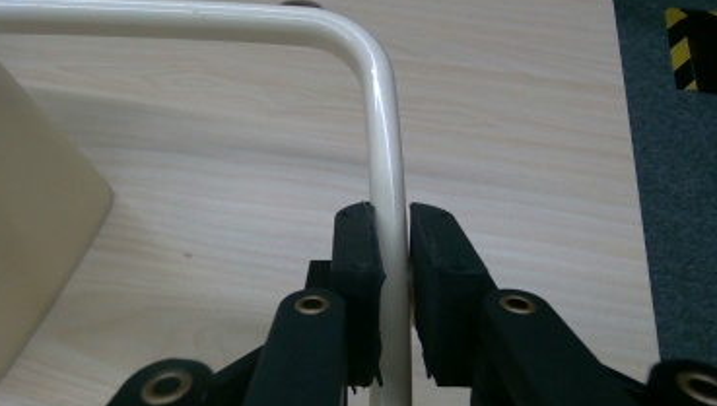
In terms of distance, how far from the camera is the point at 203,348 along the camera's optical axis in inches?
8.39

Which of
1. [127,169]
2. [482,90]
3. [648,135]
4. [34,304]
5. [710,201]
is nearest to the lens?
[34,304]

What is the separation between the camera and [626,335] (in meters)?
0.208

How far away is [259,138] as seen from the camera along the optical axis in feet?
0.927

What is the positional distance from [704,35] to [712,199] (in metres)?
0.564

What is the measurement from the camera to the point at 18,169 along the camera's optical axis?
0.194 metres

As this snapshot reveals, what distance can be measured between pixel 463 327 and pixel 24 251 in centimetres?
22.5

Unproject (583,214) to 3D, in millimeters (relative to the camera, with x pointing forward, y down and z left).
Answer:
(243, 7, -130)

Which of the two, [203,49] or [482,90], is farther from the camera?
[203,49]

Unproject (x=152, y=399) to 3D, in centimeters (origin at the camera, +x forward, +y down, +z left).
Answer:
(5.4, 2.6, 2.7)

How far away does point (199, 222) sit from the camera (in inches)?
9.91

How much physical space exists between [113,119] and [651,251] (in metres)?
0.995

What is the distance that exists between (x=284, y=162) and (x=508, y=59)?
180 mm

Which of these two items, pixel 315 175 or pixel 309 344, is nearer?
pixel 309 344

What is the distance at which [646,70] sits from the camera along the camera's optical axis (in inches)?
45.30

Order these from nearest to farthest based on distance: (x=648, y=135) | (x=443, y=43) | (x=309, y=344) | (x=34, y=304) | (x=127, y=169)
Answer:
(x=309, y=344) → (x=34, y=304) → (x=127, y=169) → (x=443, y=43) → (x=648, y=135)

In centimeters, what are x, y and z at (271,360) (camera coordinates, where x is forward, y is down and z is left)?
(5.8, 2.2, 1.2)

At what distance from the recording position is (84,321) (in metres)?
0.223

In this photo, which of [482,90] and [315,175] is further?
[482,90]

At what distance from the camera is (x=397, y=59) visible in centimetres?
31.6

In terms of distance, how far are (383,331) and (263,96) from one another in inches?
9.73

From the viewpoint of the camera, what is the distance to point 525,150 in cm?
26.8

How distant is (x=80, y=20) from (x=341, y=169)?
0.528 feet
